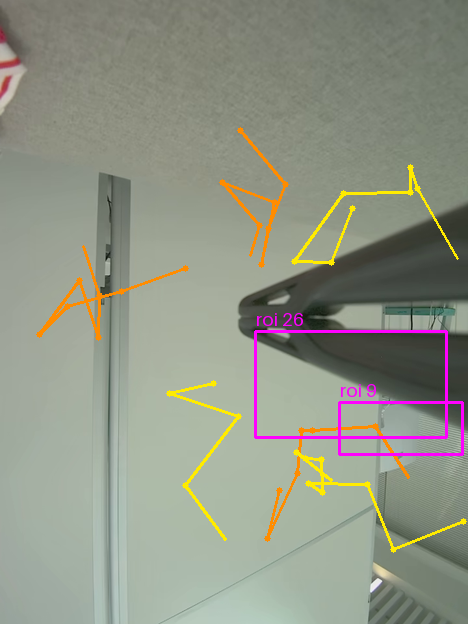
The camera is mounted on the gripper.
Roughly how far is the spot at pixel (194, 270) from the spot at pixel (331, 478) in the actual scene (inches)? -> 34.0
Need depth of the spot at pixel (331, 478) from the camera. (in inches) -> 42.7
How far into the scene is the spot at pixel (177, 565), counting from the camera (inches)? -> 29.0
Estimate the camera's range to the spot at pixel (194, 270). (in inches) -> 29.4
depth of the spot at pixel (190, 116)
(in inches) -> 8.7
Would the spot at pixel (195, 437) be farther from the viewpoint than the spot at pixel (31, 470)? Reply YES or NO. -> YES
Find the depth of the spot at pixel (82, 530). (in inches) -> 24.1
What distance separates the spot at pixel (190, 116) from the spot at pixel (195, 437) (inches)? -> 27.4
